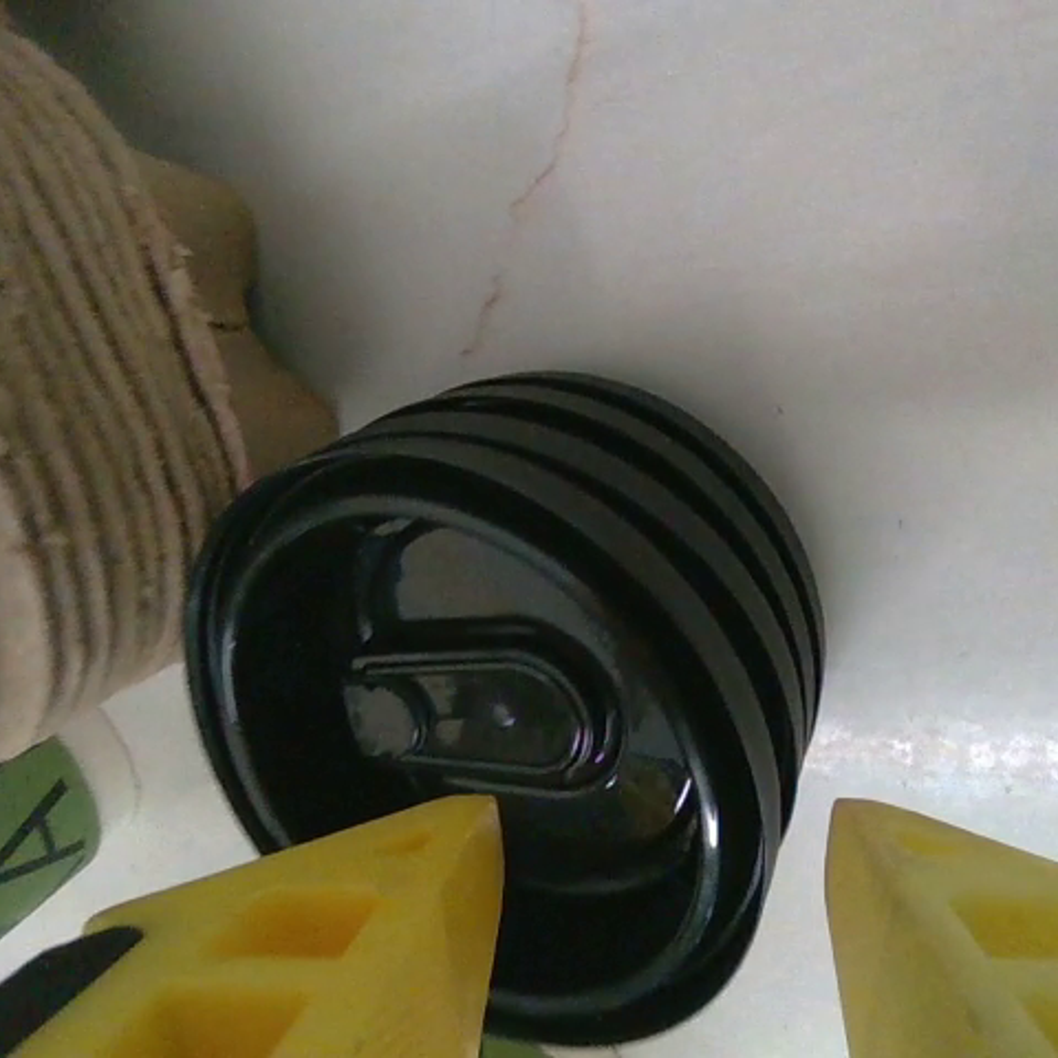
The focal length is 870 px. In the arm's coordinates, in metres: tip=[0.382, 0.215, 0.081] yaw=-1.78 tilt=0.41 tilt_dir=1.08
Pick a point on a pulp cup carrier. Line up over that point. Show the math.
Pulp cup carrier: at (62, 397)
Going straight down, the gripper lands at: (693, 792)
Error right in the picture ≈ -0.084 m
Error up in the picture ≈ 0.041 m
Picture right, in the arm's axes = (cos(yaw), sin(yaw)) = (cos(-1.78), sin(-1.78)) = (-0.208, -0.978)
Picture up, in the arm's axes = (-sin(yaw), cos(yaw)) = (0.978, -0.208)
Move = error right × picture right + error up × picture up = -0.084 × (-0.208, -0.978) + 0.041 × (0.978, -0.208) = (0.058, 0.074) m
New position = tip + move = (0.382, 0.215) + (0.058, 0.074) = (0.440, 0.289) m
Distance to move = √(0.058² + 0.074²) = 0.094 m
Lined up before moving (within 0.02 m)? 0.094 ≥ 0.02, so no
